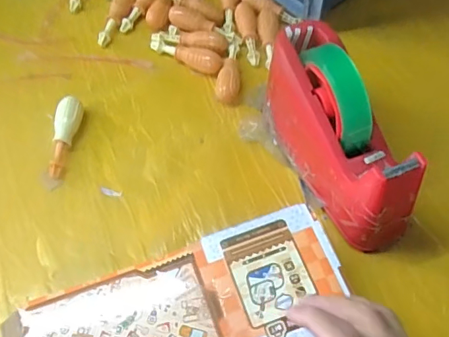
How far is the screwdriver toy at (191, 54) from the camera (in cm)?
55.6
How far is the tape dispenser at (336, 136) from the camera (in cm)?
42.8
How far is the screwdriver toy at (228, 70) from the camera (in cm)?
53.8
